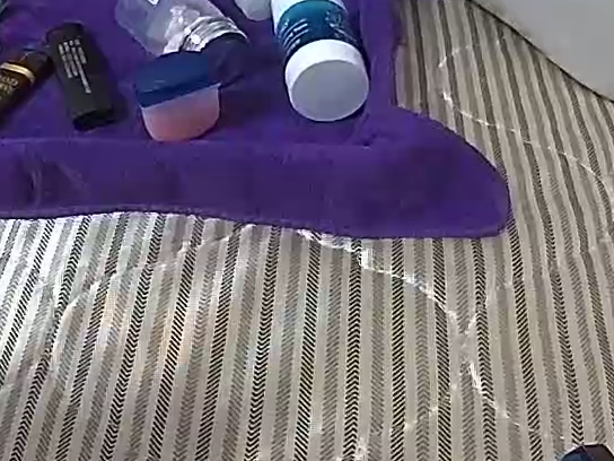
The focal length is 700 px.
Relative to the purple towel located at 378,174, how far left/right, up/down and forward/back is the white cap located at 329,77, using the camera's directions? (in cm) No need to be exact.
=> left: 1 / up: 5 / forward: 4
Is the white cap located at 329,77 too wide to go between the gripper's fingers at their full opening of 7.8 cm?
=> No.
